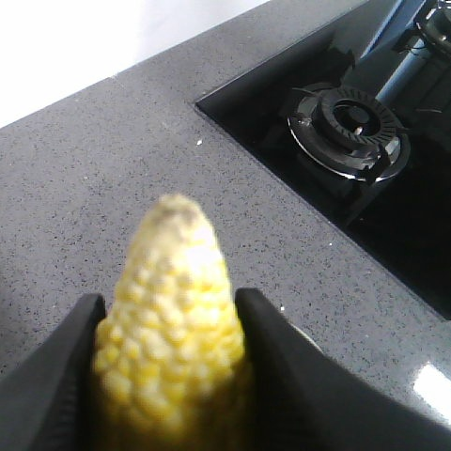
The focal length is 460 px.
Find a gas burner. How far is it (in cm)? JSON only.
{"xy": [341, 126], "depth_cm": 60.2}
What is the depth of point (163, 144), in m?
0.576
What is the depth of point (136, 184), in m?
0.533
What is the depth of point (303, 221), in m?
0.549
